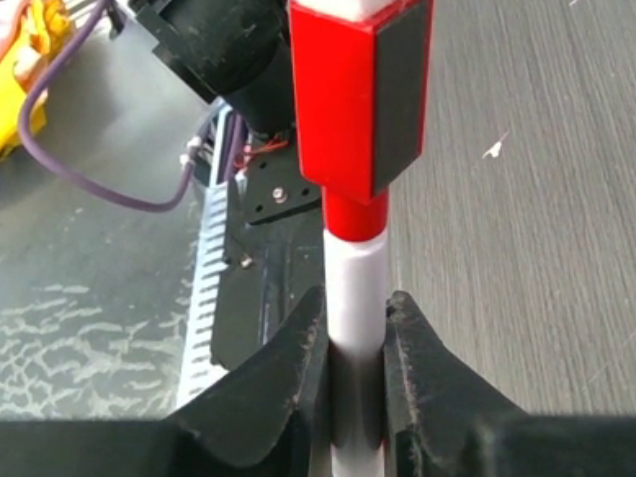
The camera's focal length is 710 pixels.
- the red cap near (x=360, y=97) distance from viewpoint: 74mm
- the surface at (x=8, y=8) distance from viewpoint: 838mm
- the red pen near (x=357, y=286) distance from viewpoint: 103mm
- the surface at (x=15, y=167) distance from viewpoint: 783mm
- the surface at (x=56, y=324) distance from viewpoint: 599mm
